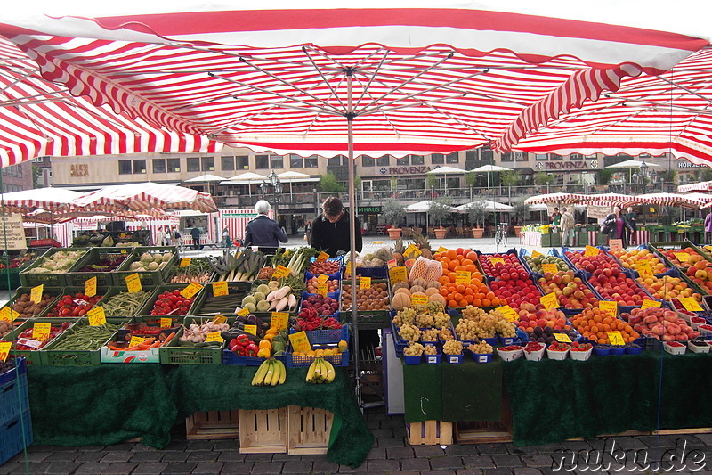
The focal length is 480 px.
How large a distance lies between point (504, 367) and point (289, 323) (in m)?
1.83

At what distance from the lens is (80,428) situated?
374cm

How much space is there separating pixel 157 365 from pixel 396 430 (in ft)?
6.47

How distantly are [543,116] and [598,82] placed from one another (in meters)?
0.92

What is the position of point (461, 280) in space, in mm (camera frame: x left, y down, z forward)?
(-1056, 428, 4816)

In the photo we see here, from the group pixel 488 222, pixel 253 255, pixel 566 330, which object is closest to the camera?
pixel 566 330

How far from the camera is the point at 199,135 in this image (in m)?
5.39

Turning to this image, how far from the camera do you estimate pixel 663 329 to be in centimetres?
378

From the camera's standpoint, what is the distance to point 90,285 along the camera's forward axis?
192 inches

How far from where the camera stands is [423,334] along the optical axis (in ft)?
12.4

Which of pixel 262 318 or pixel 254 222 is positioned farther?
pixel 254 222

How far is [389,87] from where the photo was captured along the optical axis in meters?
4.35

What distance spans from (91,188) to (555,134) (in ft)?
167

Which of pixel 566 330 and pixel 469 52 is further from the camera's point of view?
pixel 566 330

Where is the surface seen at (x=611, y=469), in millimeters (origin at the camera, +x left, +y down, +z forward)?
(-1761, 1593, 3311)

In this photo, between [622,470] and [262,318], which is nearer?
[622,470]

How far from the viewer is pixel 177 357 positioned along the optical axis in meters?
3.75

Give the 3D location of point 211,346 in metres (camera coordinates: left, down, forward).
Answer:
(1.15, 0.86, 3.82)

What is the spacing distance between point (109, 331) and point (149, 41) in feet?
9.16

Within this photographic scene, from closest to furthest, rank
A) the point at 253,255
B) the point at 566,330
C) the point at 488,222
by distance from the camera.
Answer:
the point at 566,330
the point at 253,255
the point at 488,222

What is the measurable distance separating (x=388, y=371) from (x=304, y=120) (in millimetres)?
3004

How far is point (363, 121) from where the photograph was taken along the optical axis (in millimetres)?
5758

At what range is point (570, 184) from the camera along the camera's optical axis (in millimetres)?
48000
